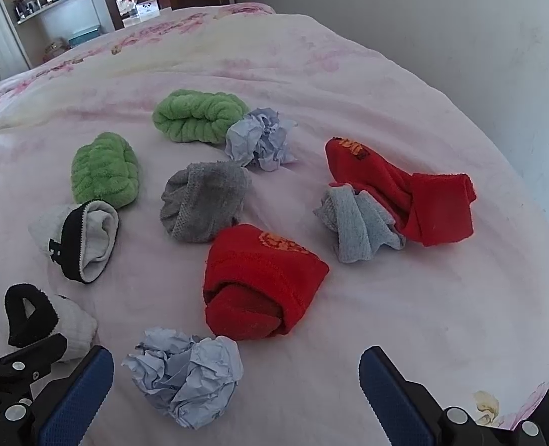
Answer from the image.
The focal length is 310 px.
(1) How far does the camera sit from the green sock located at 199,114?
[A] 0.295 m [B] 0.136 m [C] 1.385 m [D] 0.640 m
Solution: A
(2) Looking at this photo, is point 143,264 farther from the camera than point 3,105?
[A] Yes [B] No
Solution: B
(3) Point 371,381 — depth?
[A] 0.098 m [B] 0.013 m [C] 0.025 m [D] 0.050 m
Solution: A
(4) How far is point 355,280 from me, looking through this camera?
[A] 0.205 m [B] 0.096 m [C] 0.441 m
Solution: A
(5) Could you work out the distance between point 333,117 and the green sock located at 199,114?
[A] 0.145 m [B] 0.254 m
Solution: A
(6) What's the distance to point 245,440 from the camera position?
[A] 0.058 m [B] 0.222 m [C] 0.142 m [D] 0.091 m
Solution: C
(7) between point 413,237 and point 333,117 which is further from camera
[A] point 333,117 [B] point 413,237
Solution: A
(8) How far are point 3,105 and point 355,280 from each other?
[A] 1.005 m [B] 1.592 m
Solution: A
